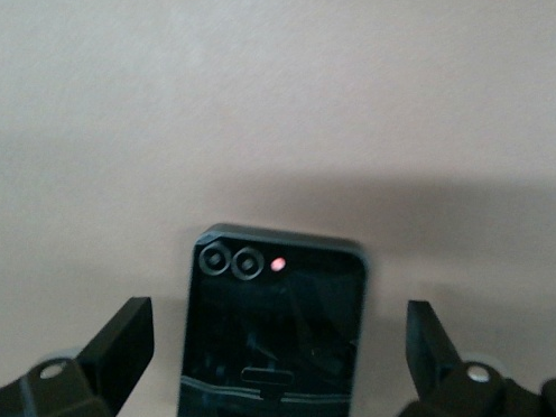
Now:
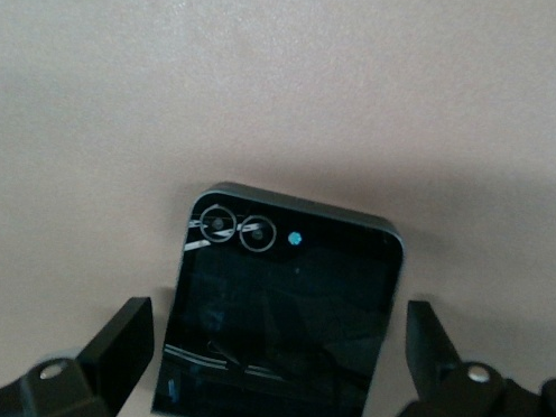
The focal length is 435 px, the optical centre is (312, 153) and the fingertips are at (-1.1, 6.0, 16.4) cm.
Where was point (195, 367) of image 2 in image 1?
[206, 394]
